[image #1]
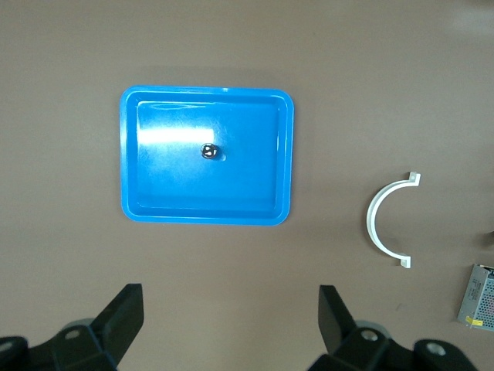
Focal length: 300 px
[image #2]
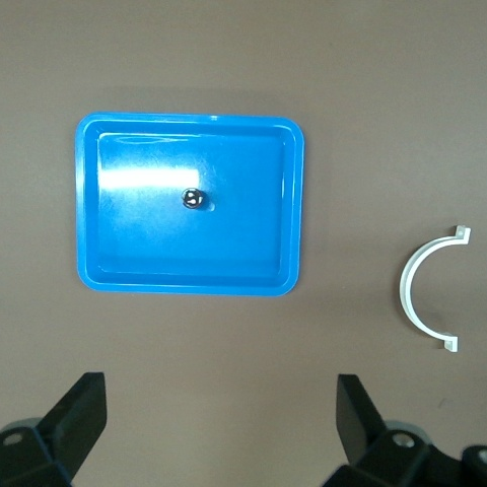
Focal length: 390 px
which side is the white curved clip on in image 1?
Right.
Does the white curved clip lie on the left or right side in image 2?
Right.
